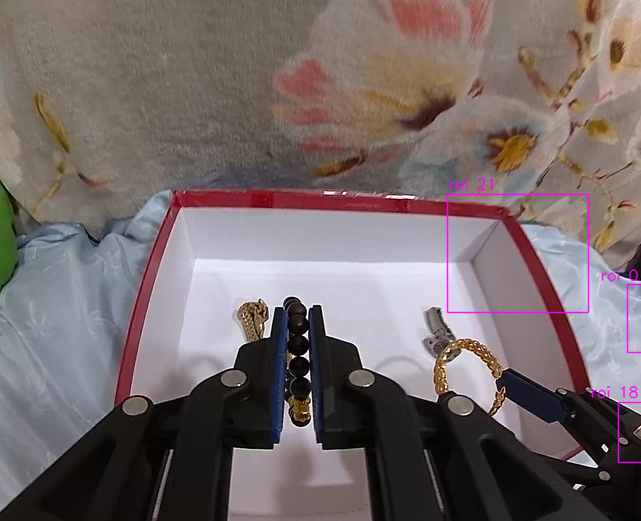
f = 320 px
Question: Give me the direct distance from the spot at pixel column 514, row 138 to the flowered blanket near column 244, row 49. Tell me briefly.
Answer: Looks like 28.3 cm.

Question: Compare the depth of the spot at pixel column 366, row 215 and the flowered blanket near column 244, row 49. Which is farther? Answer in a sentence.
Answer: The spot at pixel column 366, row 215 is the farther one.

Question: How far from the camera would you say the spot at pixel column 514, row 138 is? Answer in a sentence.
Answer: It's about 28.4 cm away.

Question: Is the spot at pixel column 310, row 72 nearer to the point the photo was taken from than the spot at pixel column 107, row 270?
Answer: Yes

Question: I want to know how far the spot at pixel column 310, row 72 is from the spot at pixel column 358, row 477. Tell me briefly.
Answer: roughly 31.5 cm

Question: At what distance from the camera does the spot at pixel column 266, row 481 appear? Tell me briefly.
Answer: 19.4 cm or so.

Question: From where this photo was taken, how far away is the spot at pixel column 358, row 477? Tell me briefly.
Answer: About 20.5 cm from the camera.

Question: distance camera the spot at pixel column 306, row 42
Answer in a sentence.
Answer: The depth is 19.8 cm.

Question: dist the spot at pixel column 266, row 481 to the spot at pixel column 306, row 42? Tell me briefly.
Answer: Somewhere around 32.5 cm.

